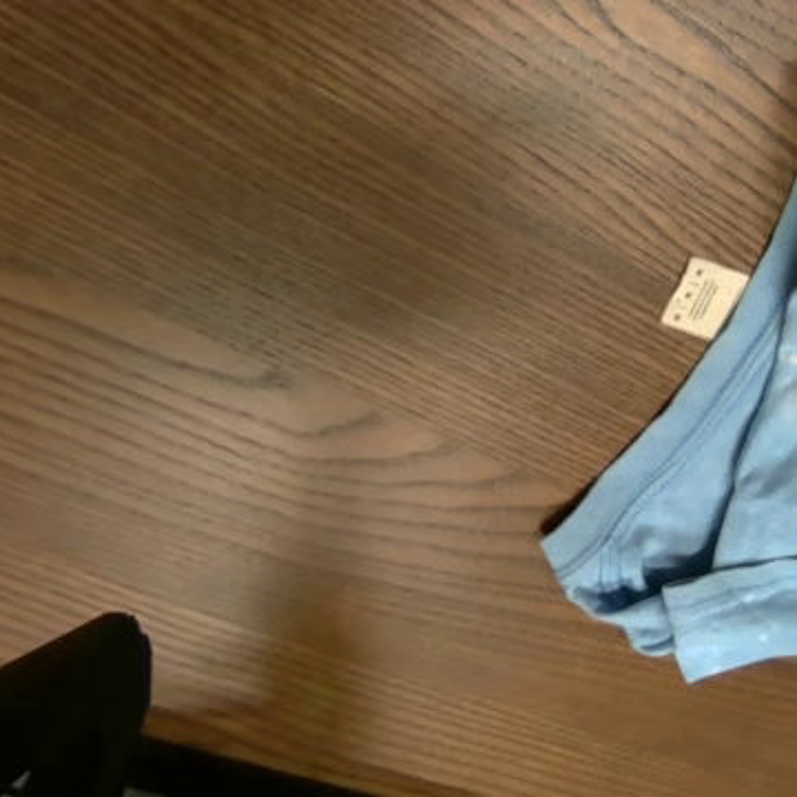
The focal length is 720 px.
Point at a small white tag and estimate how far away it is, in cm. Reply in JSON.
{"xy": [707, 293], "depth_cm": 25.7}
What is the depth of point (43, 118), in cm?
21.5
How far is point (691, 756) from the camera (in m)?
0.374
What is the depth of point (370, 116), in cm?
22.2
